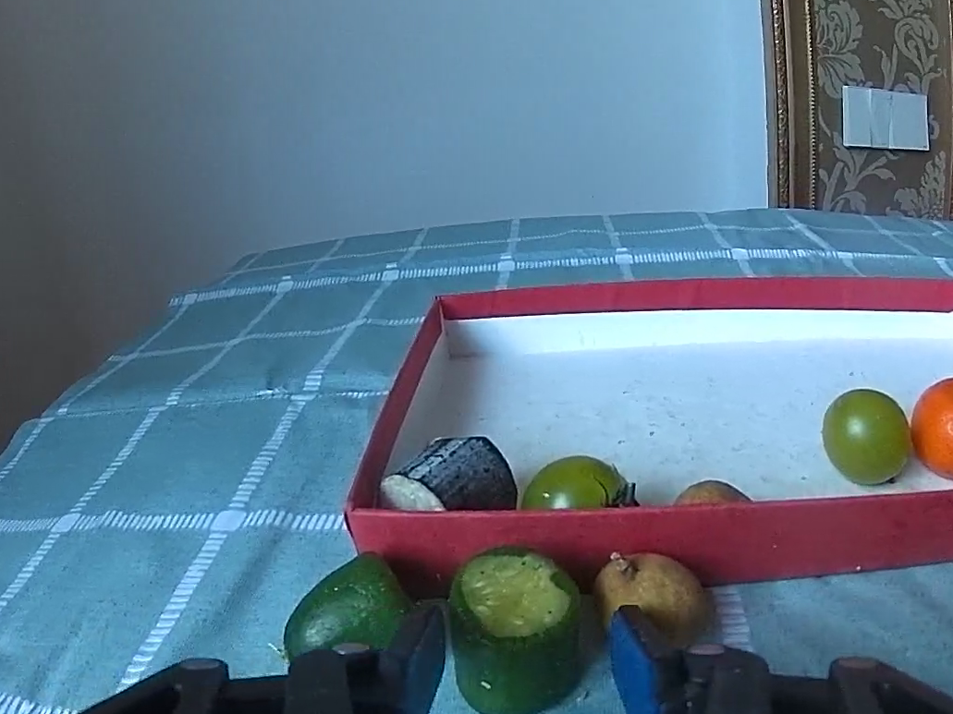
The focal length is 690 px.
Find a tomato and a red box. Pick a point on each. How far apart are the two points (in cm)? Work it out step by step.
Tomato: pixel (572, 485), depth ≈ 20.0 cm
Red box: pixel (734, 536), depth ≈ 18.8 cm
Offset in the image plane ≈ 4.7 cm
Depth offset = 20.0 - 18.8 = 1.2 cm
Straight-line distance = sqrt(offset in the image plane^2 + depth offset^2) = sqrt(4.7^2 + 1.2^2) = 4.9 cm
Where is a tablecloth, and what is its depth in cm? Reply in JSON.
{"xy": [115, 531], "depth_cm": 24.8}
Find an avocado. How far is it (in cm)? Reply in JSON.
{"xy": [346, 610], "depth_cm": 17.3}
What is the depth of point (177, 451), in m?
0.30
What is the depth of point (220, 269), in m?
0.80
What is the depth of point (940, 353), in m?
0.32
